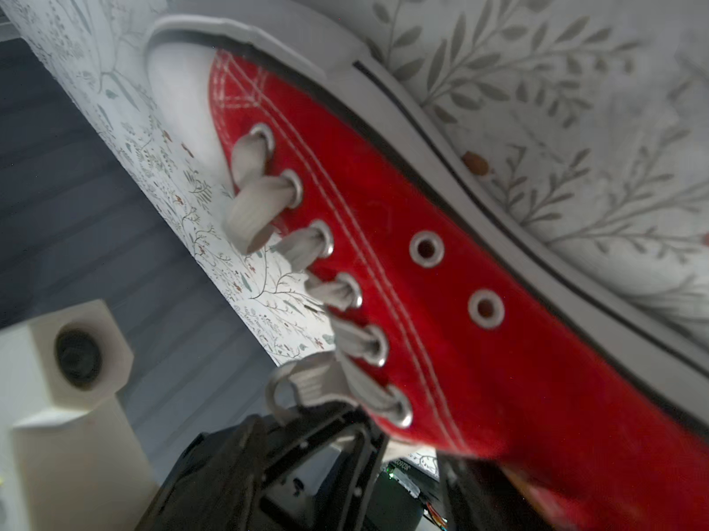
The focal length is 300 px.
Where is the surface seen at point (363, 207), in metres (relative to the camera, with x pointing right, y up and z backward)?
(0.002, 0.014, -0.077)

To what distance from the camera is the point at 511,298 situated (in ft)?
0.235

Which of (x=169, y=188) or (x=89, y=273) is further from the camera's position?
(x=89, y=273)

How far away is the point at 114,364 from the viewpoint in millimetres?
108

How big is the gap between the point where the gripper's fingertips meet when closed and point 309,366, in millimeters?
24

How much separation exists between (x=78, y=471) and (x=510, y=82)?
6.58 inches

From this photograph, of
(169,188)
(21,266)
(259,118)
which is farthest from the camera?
(21,266)

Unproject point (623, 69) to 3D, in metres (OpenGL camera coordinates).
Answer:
(0.058, 0.039, -0.063)

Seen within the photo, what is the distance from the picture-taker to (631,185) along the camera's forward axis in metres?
0.073

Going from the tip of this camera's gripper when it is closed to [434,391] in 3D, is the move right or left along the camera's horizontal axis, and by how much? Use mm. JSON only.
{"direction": "right", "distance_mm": 19}

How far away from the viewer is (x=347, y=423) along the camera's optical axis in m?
0.104

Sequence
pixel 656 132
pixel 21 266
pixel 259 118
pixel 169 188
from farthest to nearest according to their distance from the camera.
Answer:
1. pixel 21 266
2. pixel 169 188
3. pixel 259 118
4. pixel 656 132

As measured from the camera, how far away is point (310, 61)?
0.268ft

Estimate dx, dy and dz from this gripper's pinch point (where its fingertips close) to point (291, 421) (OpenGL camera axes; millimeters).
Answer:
(-22, -1, -6)

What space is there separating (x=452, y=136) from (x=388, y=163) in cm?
3.2

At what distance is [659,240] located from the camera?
3.00 inches

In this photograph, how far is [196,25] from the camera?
0.091 m

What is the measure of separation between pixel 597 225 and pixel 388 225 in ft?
0.197

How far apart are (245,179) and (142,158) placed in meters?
0.357

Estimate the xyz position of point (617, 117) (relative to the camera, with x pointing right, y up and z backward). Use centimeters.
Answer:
(6.1, 3.2, -6.8)

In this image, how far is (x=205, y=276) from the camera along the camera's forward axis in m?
0.520

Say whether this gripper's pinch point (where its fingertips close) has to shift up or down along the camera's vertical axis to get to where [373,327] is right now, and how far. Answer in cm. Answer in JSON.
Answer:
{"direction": "up", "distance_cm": 3.4}

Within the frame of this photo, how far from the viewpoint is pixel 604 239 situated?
0.084 m

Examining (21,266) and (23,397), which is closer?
(23,397)

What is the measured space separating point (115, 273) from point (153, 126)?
0.288 meters

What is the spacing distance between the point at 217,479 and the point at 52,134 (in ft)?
1.899
